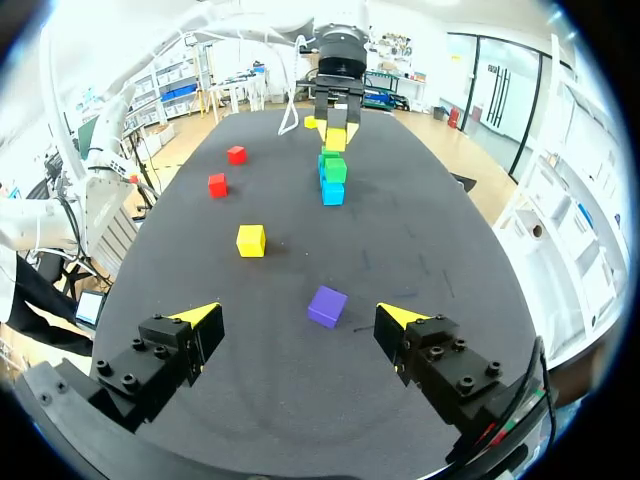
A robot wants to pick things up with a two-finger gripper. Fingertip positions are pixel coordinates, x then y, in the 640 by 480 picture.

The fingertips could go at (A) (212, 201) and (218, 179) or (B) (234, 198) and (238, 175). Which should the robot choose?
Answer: A

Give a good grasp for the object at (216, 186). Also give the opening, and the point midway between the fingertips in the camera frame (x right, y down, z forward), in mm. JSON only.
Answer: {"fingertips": [[206, 192], [233, 186]], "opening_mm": 53, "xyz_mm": [-160, -81, 360]}

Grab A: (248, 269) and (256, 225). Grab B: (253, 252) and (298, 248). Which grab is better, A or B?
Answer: A

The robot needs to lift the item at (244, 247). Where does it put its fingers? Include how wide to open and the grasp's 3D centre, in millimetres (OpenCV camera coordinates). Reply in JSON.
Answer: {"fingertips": [[234, 246], [273, 245]], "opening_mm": 52, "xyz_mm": [-70, 17, 271]}

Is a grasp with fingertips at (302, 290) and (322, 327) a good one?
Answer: No

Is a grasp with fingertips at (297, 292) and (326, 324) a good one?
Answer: No

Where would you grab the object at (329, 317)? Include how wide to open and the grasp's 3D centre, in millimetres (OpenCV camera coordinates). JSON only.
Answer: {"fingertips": [[305, 301], [349, 320]], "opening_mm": 52, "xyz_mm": [21, 82, 211]}

